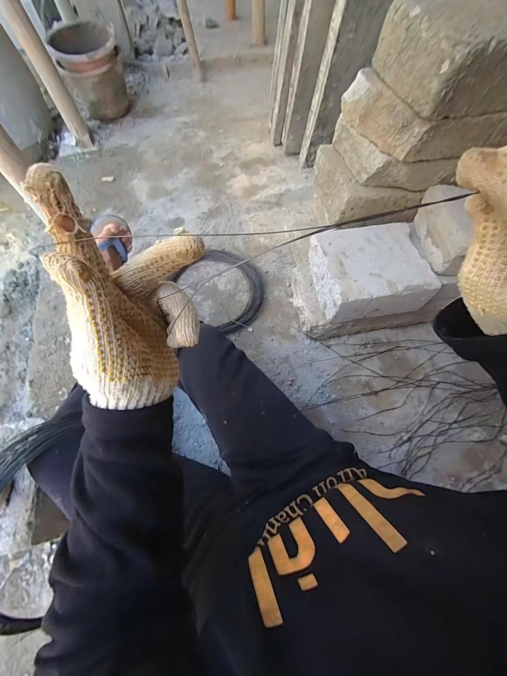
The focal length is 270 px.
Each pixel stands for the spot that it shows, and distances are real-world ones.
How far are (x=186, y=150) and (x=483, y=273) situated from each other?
50.42 inches

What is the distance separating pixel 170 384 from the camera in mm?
217

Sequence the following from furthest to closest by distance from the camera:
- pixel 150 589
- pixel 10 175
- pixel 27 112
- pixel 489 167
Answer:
pixel 27 112
pixel 10 175
pixel 150 589
pixel 489 167

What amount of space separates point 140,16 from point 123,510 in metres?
2.275

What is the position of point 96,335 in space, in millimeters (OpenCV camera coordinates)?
(-91, -1, 157)

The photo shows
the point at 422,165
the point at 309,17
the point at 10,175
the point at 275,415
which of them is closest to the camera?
the point at 275,415

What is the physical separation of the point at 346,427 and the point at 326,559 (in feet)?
1.422

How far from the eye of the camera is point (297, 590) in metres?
0.208

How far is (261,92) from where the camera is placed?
135.8cm

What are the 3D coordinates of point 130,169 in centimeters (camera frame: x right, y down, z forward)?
(-49.1, -67.1, 107.3)

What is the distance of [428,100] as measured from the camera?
45.0 centimetres

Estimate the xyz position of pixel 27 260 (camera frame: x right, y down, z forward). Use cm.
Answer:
(-79.3, -27.2, 94.1)

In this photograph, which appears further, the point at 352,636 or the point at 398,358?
the point at 398,358

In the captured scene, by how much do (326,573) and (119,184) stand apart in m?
1.266

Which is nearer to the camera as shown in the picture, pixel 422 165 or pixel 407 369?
pixel 422 165

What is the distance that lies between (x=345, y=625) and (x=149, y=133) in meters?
1.571

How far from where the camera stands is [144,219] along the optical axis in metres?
0.957

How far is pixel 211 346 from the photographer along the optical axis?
0.466 metres

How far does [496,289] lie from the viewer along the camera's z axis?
0.179 metres

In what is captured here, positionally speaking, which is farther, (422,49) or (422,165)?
(422,165)

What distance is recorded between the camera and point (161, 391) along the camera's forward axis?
0.684 ft

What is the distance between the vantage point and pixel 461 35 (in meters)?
0.389

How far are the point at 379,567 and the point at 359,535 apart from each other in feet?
0.089
